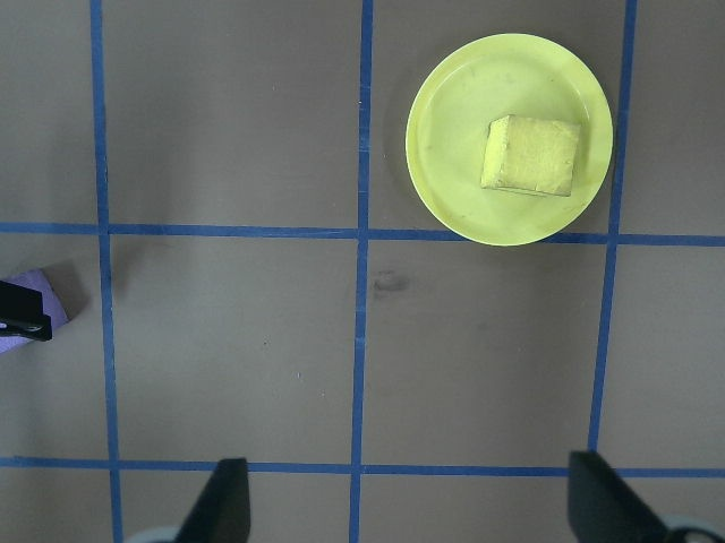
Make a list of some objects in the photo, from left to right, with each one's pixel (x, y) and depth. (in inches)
yellow plate: [486, 79], 18.6 in
yellow block: [534, 156], 16.8 in

